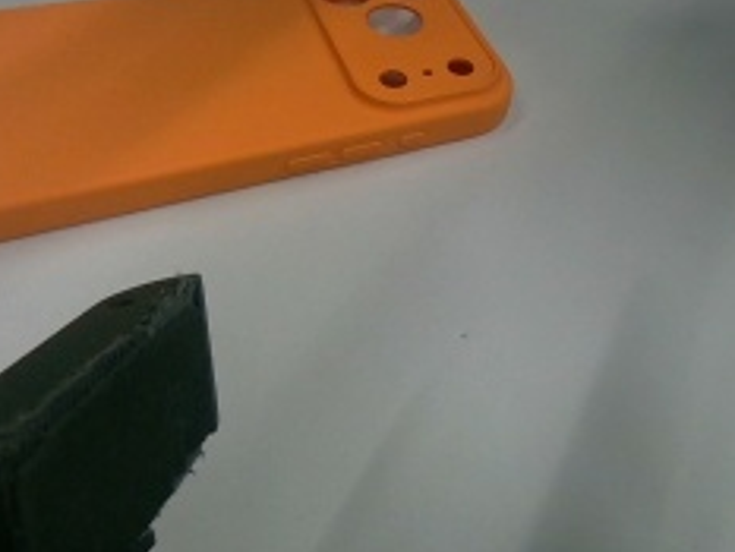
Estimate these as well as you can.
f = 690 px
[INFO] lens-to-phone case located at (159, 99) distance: 182 mm.
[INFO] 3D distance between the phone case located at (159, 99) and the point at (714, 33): 192 mm.
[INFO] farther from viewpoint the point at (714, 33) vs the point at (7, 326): The point at (714, 33).
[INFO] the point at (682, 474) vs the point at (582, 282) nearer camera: The point at (682, 474).
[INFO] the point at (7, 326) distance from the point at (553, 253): 124 mm.
